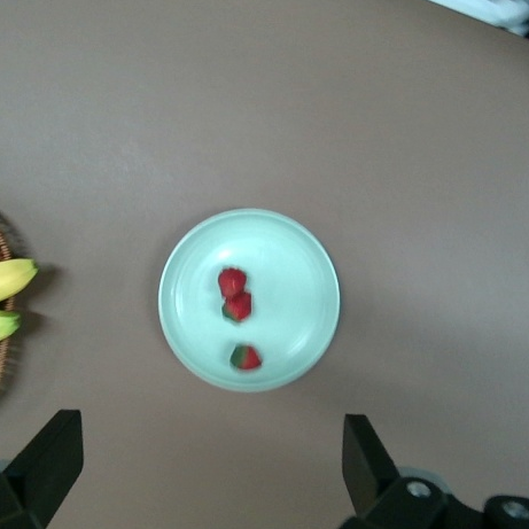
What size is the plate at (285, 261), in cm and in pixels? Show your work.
Real span ≈ 20.1 cm
Opposite edges: (249, 209), (249, 390)
Span in pixels = 390 − 209 = 181 px
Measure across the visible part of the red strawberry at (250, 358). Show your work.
Real span ≈ 3.2 cm
Opposite edges: (232, 354), (260, 361)
Span in pixels = √((260 − 232)² + (361 − 354)²) = 29 px
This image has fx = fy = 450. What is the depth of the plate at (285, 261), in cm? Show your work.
Depth = focal length × real span ÷ span in pixels = 450 × 20.1 ÷ 181 = 50.0 cm
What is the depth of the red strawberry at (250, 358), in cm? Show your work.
Depth = focal length × real span ÷ span in pixels = 450 × 3.2 ÷ 29 = 49.7 cm
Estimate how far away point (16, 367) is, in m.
0.517
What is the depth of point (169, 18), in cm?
48.2
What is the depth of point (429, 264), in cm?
51.0
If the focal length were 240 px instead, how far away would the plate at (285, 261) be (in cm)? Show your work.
Depth = focal length × real span ÷ span in pixels = 240 × 20.1 ÷ 181 = 26.7 cm
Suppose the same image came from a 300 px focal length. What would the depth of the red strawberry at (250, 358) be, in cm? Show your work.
Depth = focal length × real span ÷ span in pixels = 300 × 3.2 ÷ 29 = 33.1 cm
